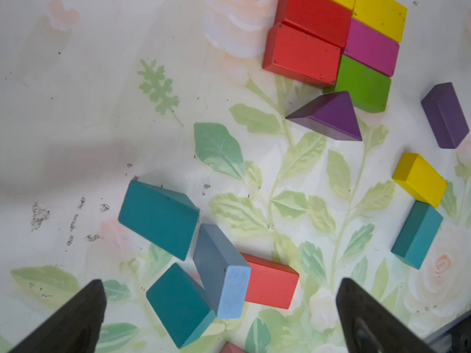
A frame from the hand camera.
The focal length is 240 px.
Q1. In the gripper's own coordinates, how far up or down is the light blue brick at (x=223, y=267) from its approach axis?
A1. Move the gripper 0.9 inches down.

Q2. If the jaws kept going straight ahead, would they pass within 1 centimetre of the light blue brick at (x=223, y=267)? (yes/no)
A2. No.

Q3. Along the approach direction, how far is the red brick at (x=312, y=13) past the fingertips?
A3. Something like 5.9 inches.

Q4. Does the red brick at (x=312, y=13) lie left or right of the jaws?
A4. Going by the photo, right.

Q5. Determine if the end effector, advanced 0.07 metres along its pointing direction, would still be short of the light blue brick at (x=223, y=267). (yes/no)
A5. No.

